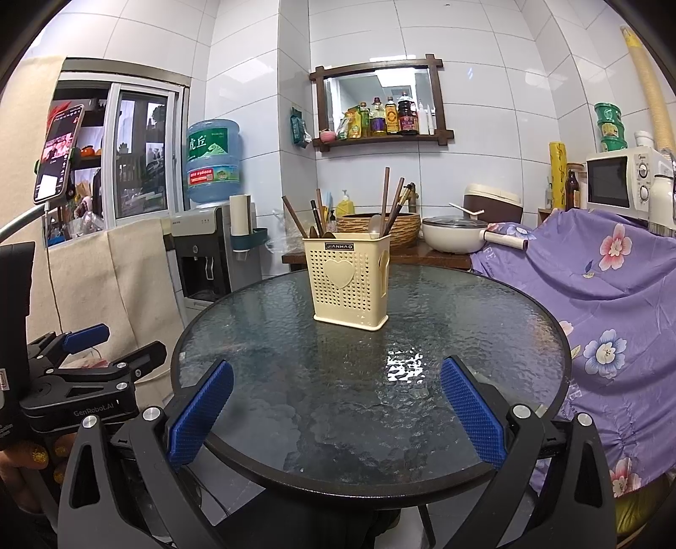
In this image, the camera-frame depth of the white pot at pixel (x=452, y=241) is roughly 91cm.
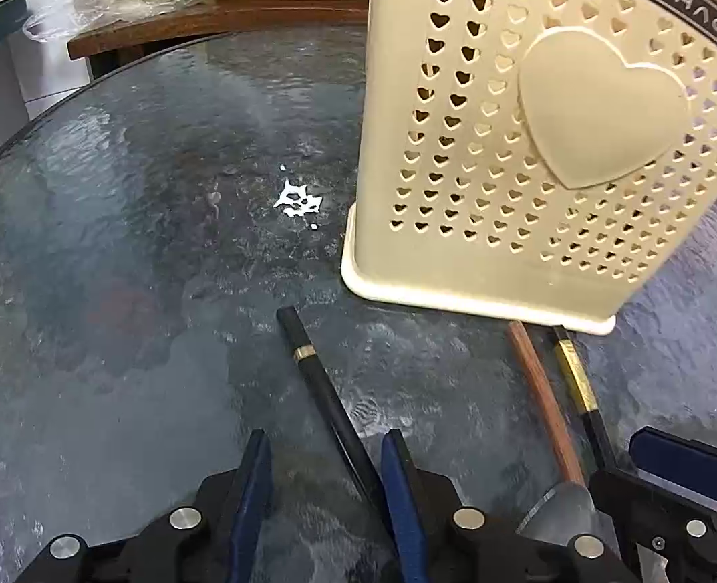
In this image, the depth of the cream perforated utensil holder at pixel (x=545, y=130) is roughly 10cm.
